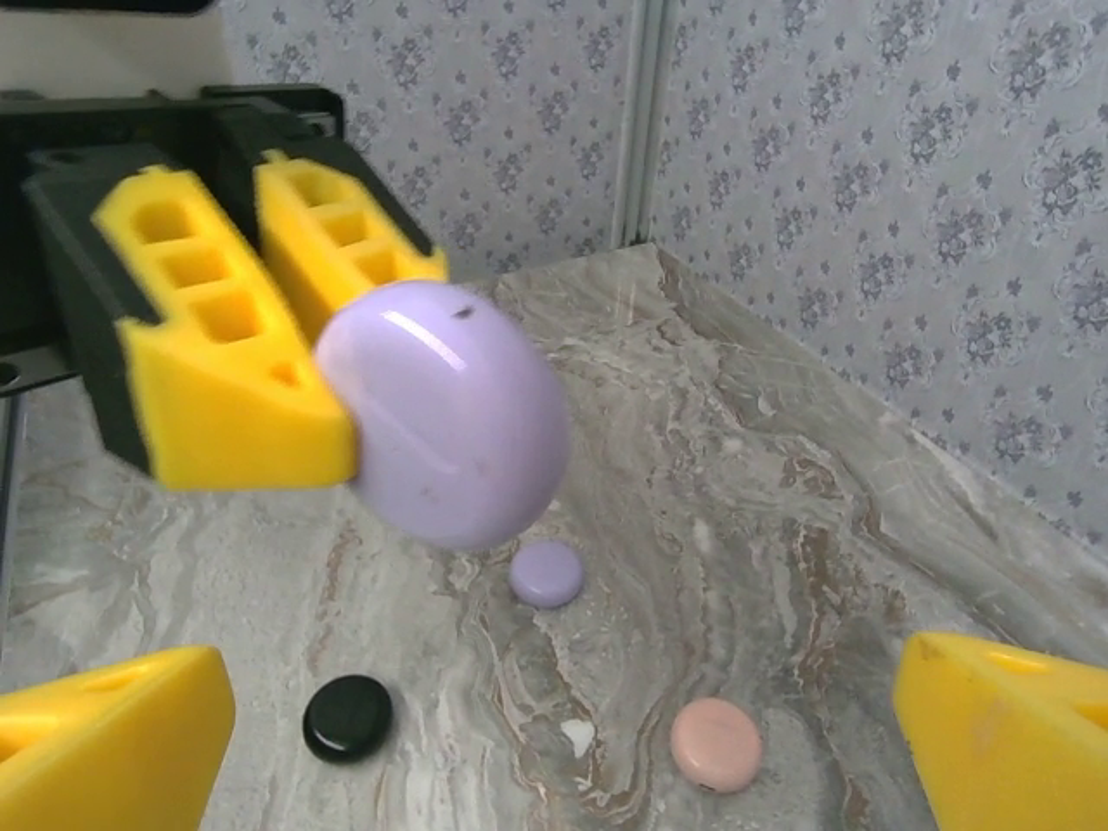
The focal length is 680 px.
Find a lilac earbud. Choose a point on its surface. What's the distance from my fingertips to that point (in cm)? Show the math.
Where the fingertips would meet: pixel (563, 672), depth ≈ 9.3 cm
Lilac earbud: pixel (456, 402), depth ≈ 10.2 cm
Ahead = object depth - fingertip depth = 10.2 - 9.3 = 0.9 cm
Right of the fingertips ≈ -1.6 cm
Down from the fingertips ≈ -3.7 cm
Distance = √(ahead² + right² + down²) = √(0.9² + (-1.6)² + (-3.7)²) = 4.1 cm
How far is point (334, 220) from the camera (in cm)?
13.8
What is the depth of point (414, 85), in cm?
70.7
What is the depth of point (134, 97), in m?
0.14
